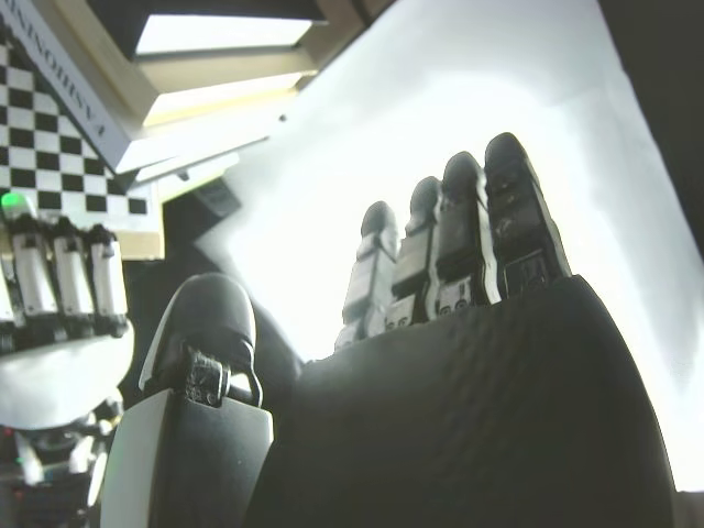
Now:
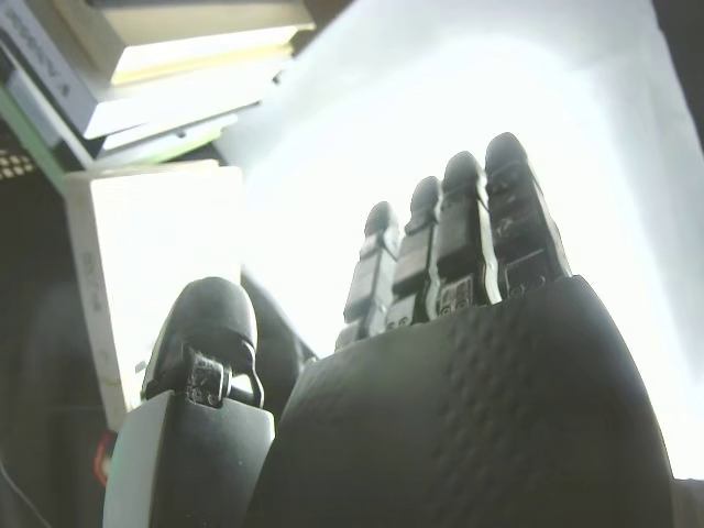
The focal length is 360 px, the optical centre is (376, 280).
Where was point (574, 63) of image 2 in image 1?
[549, 100]
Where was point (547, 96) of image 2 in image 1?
[526, 129]
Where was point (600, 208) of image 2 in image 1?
[579, 228]
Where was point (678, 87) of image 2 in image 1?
[642, 120]
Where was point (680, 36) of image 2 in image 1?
[641, 76]
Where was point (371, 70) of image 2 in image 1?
[367, 107]
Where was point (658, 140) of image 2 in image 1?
[628, 166]
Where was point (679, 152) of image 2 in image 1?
[647, 177]
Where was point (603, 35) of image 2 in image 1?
[573, 76]
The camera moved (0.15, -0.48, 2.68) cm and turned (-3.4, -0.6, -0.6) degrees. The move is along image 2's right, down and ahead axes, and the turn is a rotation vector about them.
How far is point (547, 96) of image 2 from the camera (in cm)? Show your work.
Match in image 1: (526, 129)
Lens distortion: small
With the camera's turn undone = (526, 129) rotated by (3.4, 0.6, 0.6) degrees = (536, 104)
Shift in x = 536 - 547 = -11 px
Pixels from centre = 536 - 376 = 160 px
Depth = (focal length * move right - pixels from centre * move ahead) / shift = (360 * 0.15 - 160 * 2.68) / (-11) = (54 - 428.8) / (-11) = -374.8 / (-11) = 34.1 cm
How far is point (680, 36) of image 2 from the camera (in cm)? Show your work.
Match in image 1: (641, 76)
Lens distortion: too large to triangulate
Estimated depth ≈ 27.7 cm
